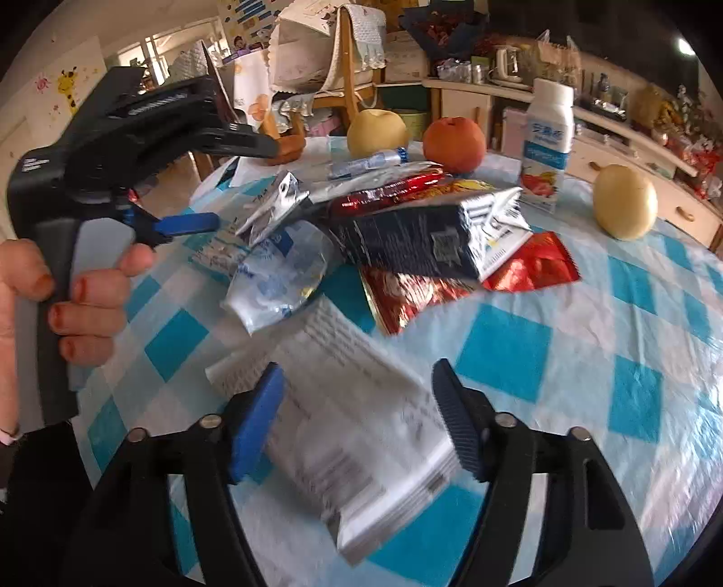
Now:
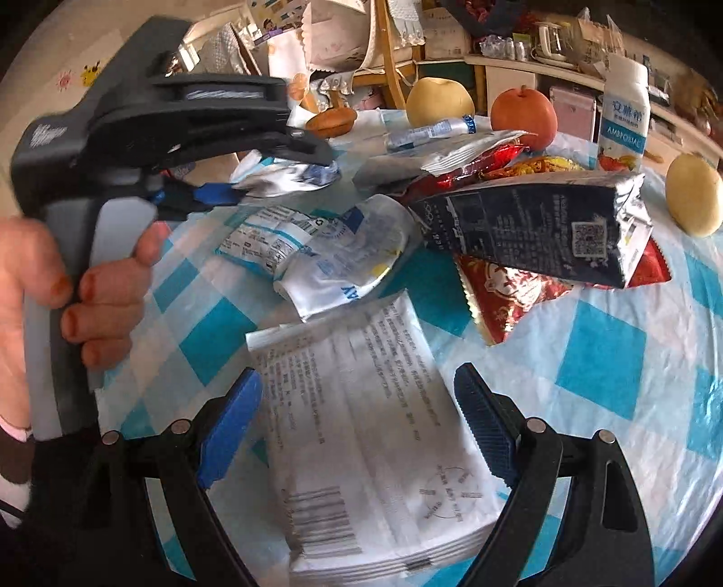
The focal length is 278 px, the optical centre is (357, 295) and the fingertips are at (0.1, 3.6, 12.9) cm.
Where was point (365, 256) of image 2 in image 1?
[295, 278]
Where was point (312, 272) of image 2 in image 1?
[253, 293]
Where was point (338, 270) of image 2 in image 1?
[274, 291]
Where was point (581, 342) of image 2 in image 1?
[481, 337]
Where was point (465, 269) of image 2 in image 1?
[368, 277]
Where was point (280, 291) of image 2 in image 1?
[227, 309]
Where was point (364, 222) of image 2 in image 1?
[294, 248]
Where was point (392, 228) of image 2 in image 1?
[317, 255]
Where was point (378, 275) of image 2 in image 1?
[306, 294]
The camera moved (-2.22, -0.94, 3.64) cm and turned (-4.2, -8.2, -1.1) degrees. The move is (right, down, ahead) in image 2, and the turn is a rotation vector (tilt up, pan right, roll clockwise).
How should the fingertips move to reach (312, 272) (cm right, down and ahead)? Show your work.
Same point in image 1: (253, 293)
Lens distortion: too large to triangulate
Depth by eye ~ 16.2 cm
Right of the camera = (x - centre x) * depth / focal length = (312 - 357) * 16.2 / 278 = -2.6 cm
Down from the camera = (y - centre y) * depth / focal length = (272 - 295) * 16.2 / 278 = -1.3 cm
From the fingertips = (right, down, depth) - fingertips = (-2.6, -1.3, 16.2) - (0.1, 3.6, 12.9) = (-2.7, -4.9, 3.3) cm
Between the fingers? no
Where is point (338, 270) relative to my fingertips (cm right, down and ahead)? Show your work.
Same point in image 1: (274, 291)
Lens distortion: too large to triangulate
Depth by eye ~ 16.4 cm
Right of the camera = (x - centre x) * depth / focal length = (338 - 357) * 16.4 / 278 = -1.1 cm
Down from the camera = (y - centre y) * depth / focal length = (270 - 295) * 16.4 / 278 = -1.5 cm
From the fingertips = (right, down, depth) - fingertips = (-1.1, -1.5, 16.4) - (0.1, 3.6, 12.9) = (-1.2, -5.1, 3.5) cm
Between the fingers? no
